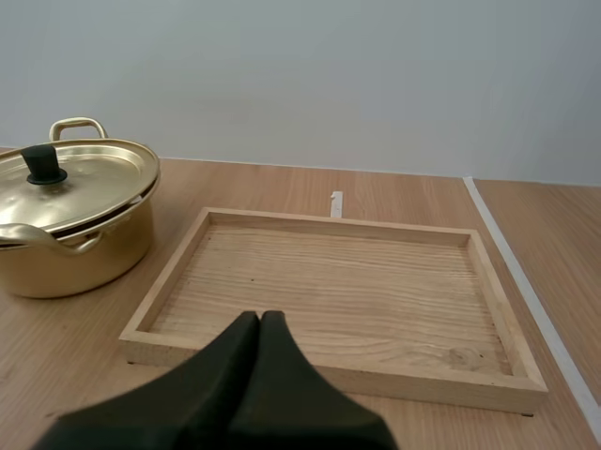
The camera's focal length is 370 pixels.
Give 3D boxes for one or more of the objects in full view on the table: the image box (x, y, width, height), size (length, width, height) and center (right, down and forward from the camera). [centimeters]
- wooden tray: [120, 208, 427, 205], [25.4, 15.8, 2.4], [2.3, 5.0, 28.3] cm

